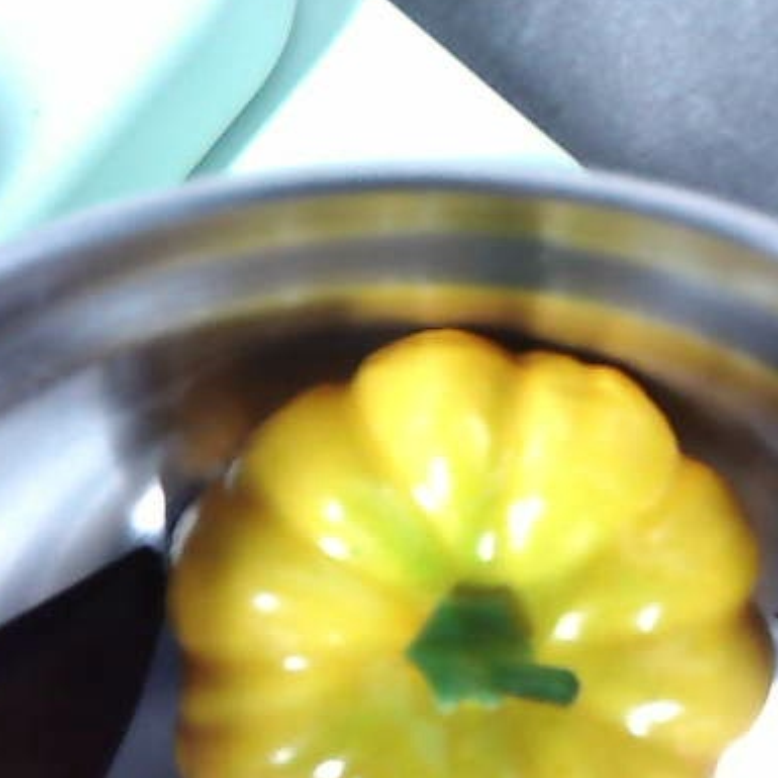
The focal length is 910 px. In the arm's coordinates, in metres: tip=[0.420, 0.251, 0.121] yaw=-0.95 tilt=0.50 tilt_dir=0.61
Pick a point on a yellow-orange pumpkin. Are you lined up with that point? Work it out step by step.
Yellow-orange pumpkin: pixel (469, 582)
Going straight down, the gripper lands at: (482, 575)
Gap right in the image ≈ -0.002 m
Gap up in the image ≈ 0.002 m
Image right, in the arm's axes = (cos(yaw), sin(yaw)) = (cos(-0.95), sin(-0.95)) = (0.582, -0.813)
Image up, in the arm's axes = (-sin(yaw), cos(yaw)) = (0.813, 0.582)
Move = gap right × image right + gap up × image up = -0.002 × (0.582, -0.813) + 0.002 × (0.813, 0.582) = (0.000, 0.003) m
New position = tip + move = (0.420, 0.251) + (0.000, 0.003) = (0.420, 0.254) m
Length of the move = √(0.000² + 0.003²) = 0.003 m
Lined up (within 0.02 m)? 0.003 < 0.02, so yes
